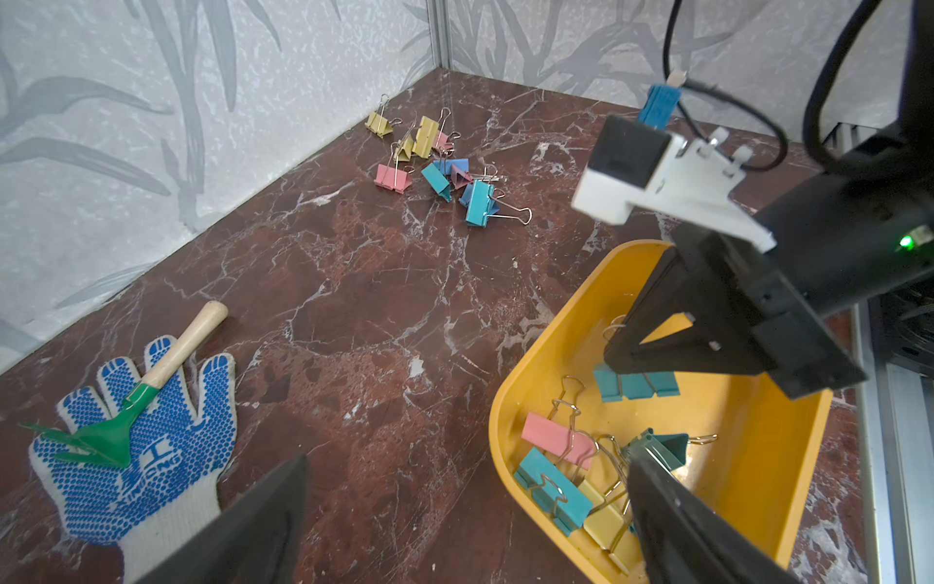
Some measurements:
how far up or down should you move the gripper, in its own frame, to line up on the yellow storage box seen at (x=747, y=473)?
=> Down: 12.2 cm
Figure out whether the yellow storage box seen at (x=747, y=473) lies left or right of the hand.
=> Right
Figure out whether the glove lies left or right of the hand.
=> Left
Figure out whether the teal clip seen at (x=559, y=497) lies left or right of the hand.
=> Right
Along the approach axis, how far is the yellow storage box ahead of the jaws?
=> 8.7 cm
